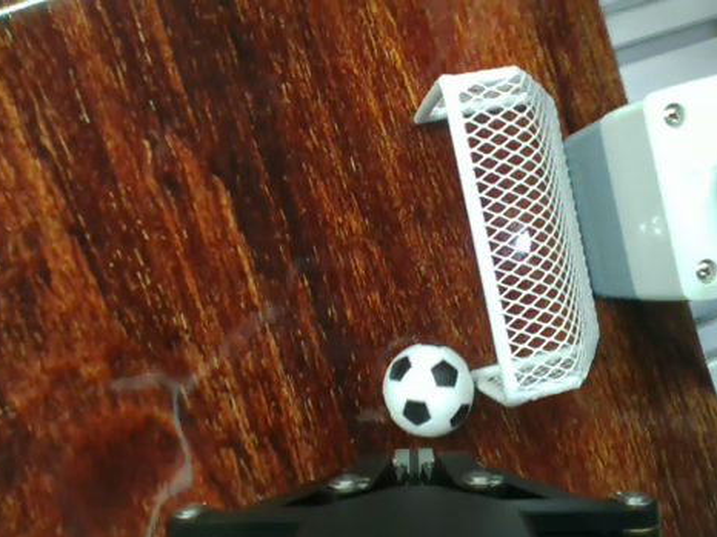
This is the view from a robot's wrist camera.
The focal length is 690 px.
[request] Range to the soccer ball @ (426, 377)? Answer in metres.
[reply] approx. 0.256 metres
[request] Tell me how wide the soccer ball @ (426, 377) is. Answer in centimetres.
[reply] approx. 3.4 centimetres
